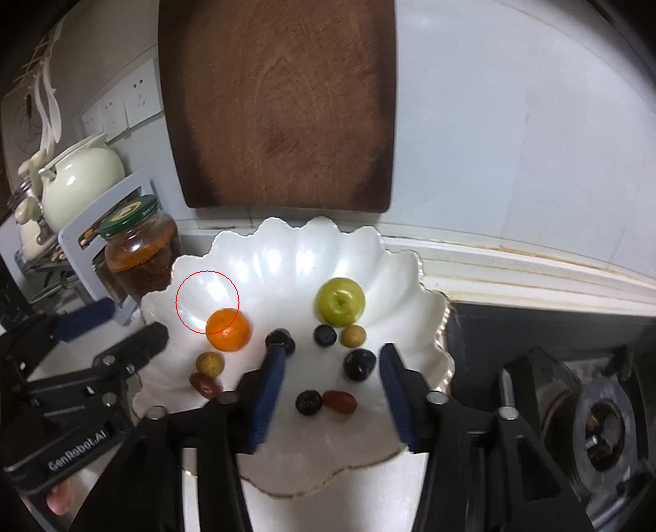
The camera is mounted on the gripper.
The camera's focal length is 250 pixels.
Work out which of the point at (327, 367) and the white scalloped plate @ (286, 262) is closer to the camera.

the point at (327, 367)

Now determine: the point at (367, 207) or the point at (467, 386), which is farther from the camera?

the point at (367, 207)

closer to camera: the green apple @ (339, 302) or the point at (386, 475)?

the point at (386, 475)

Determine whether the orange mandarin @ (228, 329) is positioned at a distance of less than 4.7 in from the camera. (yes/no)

no

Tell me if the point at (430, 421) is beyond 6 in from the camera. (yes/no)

no

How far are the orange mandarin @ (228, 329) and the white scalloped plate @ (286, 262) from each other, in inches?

4.5 in

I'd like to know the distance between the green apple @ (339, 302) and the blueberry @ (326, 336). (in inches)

1.4 in

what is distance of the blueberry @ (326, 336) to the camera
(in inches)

9.1 in

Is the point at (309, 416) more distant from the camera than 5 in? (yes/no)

yes

